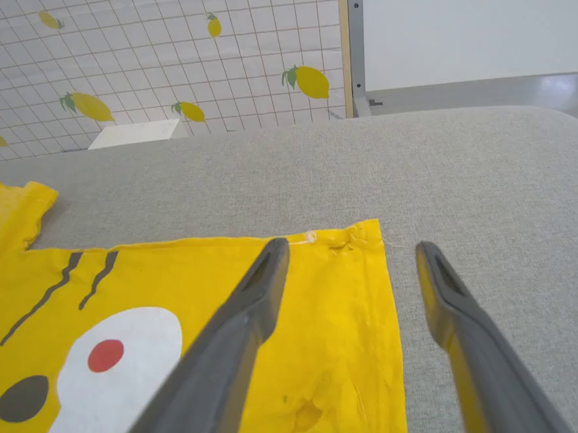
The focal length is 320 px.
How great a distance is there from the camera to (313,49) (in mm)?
778

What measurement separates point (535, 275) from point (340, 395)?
6.46 inches

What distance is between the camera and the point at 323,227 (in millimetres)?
270

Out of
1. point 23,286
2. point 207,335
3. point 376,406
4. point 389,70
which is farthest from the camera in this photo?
point 389,70

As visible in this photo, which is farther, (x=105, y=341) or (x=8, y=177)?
(x=8, y=177)

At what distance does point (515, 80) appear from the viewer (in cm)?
96.3

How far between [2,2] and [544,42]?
1384mm

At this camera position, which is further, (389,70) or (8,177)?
(389,70)

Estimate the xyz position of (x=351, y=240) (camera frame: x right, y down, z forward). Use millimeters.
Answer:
(49, 18, 246)

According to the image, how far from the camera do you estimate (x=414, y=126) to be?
373 mm

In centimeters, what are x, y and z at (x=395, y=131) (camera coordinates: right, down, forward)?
(12.6, -10.0, 36.9)

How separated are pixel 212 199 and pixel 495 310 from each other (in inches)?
10.00

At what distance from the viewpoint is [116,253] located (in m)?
0.290

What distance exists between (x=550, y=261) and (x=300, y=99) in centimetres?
75.9

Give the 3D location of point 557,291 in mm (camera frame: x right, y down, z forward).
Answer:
(189, 54, 201)

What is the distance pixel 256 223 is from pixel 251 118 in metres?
0.694

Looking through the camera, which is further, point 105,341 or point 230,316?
point 105,341

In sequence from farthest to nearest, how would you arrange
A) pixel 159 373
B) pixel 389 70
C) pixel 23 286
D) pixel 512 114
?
pixel 389 70, pixel 512 114, pixel 23 286, pixel 159 373

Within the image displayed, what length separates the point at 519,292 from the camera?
0.205 meters

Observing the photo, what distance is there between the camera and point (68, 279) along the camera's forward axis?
27.9 cm

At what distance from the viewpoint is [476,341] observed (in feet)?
0.218

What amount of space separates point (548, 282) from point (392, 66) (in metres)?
0.930

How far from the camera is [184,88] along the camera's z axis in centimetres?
87.6
